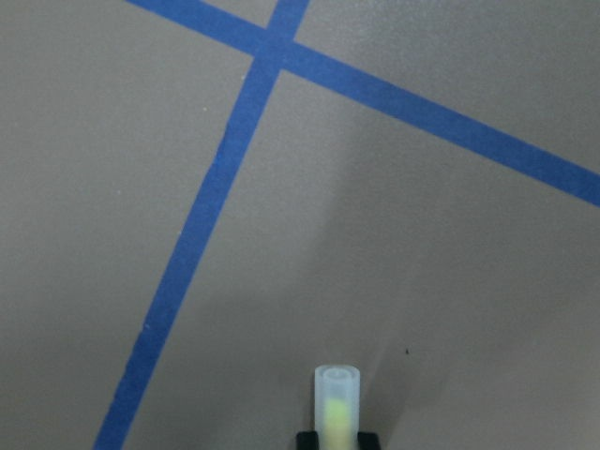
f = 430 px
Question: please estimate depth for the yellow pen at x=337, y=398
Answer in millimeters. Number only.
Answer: 147

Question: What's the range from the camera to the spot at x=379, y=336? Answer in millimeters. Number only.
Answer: 158

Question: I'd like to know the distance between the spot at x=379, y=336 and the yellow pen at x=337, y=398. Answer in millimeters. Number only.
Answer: 27

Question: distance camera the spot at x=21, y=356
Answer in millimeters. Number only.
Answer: 160

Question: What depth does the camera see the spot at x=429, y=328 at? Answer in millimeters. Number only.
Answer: 157

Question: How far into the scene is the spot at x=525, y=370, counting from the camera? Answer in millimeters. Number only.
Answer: 158

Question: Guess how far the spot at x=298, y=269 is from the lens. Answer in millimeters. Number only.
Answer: 156

